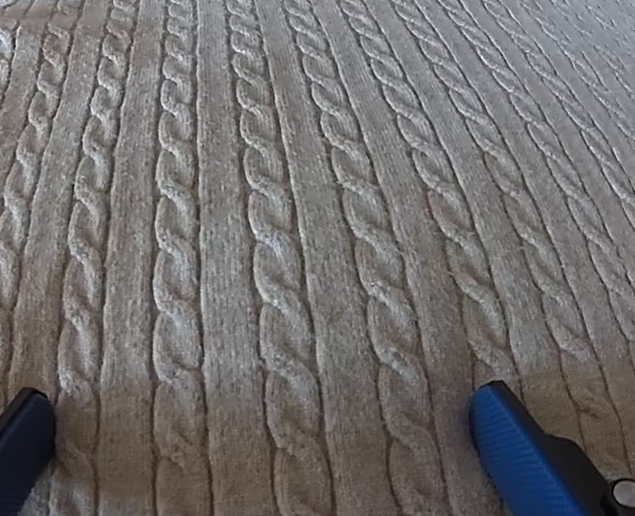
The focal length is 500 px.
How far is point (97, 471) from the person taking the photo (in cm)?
9.4

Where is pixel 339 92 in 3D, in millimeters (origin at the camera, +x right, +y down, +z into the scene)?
(9, -59, 172)

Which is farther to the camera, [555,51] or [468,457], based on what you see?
[555,51]

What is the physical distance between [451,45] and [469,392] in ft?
0.51

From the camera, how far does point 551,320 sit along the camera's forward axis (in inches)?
4.97

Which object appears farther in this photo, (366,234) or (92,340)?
(366,234)

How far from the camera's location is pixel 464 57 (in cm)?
19.6

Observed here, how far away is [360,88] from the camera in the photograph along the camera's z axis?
175 millimetres

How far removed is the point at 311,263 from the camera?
0.418 feet

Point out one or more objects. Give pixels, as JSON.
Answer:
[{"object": "beige cable-knit sweater", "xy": [251, 179]}]

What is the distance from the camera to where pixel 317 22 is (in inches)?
7.93

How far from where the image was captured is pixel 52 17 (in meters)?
0.19

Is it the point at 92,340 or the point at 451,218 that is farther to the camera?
the point at 451,218

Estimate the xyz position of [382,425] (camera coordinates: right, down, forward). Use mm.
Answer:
(15, 37, 106)

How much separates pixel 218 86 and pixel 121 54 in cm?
4.6

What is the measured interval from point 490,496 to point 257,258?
81 mm

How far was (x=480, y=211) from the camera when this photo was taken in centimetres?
14.5

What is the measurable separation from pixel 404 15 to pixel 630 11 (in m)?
0.19
